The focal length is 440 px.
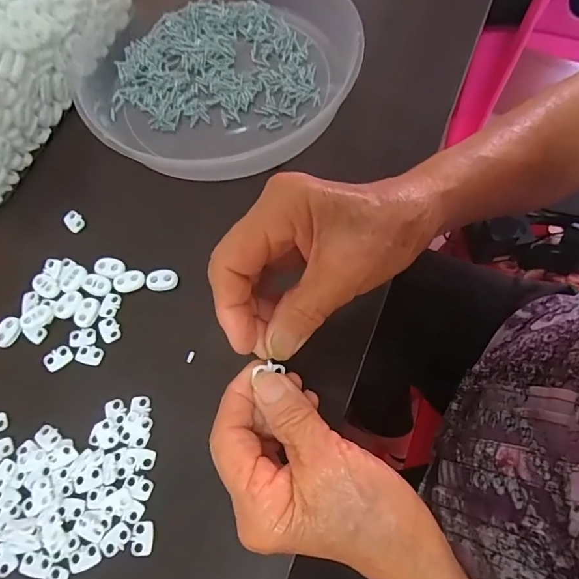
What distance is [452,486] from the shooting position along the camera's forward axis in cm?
33.4

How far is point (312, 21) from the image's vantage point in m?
0.440

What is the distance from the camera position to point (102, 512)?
10.28 inches

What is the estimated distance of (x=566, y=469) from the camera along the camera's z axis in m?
0.237

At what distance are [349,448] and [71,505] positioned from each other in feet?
0.618

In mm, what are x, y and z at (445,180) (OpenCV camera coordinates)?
(79, -53, 225)

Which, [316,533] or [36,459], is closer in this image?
[316,533]

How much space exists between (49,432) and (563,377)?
342 millimetres

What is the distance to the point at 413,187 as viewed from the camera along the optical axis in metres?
0.219

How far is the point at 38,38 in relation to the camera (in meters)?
0.383

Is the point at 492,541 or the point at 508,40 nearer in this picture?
the point at 492,541

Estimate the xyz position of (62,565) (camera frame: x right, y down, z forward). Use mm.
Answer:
(-133, 163, 251)

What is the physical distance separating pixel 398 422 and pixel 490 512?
1.393ft

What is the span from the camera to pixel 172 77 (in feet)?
1.412

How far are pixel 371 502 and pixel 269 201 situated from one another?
136mm

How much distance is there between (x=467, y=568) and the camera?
1.018ft

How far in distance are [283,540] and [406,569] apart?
56 mm

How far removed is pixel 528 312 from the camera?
43.6cm

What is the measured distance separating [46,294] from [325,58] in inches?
12.12

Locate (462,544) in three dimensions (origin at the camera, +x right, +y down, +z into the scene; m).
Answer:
(0.134, 0.196, 0.313)

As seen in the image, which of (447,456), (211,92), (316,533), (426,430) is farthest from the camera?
(426,430)

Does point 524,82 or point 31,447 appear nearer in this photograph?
point 31,447

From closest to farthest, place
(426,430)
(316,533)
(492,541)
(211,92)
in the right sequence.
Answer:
(316,533) < (492,541) < (211,92) < (426,430)
